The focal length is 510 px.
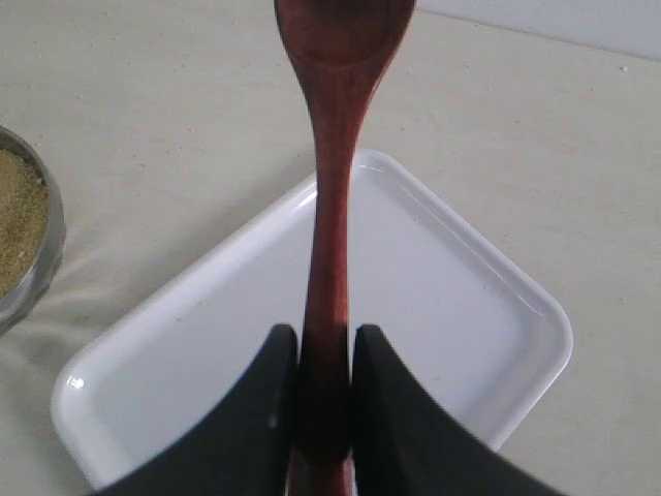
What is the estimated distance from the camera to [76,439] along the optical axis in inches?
10.60

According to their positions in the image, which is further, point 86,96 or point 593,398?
point 86,96

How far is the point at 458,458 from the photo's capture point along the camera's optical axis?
0.068 meters

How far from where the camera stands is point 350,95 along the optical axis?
13.3 cm

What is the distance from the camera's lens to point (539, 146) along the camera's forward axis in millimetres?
385

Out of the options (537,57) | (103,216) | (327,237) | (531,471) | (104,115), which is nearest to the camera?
(327,237)

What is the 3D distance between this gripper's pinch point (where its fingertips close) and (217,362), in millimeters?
195

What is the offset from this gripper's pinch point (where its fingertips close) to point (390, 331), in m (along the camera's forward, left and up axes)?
(0.193, -0.039, -0.032)

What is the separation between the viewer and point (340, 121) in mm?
132

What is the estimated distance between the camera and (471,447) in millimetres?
71

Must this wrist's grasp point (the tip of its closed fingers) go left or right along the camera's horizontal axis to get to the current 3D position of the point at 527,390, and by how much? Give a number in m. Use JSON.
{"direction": "right", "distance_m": 0.116}

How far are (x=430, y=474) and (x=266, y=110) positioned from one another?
0.346 m

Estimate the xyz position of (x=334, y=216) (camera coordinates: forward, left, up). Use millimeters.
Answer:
(119, -1, 3)

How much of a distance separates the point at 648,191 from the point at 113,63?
40.9cm

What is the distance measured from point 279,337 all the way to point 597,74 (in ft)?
1.369

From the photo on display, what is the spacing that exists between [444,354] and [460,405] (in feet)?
0.096

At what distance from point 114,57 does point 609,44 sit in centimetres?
40.4

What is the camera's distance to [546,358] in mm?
307

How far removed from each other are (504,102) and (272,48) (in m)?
0.190

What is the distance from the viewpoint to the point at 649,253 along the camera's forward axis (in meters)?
0.349

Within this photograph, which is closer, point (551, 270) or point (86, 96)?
point (551, 270)

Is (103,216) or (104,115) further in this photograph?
(104,115)

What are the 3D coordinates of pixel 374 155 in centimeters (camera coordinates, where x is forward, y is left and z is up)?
(36.2, -3.3, 5.1)

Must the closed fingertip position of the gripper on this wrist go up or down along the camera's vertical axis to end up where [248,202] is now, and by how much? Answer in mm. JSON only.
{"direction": "up", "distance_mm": 49}

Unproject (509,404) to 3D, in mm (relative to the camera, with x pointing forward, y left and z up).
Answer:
(294, -104, -101)

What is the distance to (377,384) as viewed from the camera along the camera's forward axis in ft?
0.291

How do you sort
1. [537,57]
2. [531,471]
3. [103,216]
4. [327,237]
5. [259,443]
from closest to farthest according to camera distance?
[259,443]
[327,237]
[531,471]
[103,216]
[537,57]
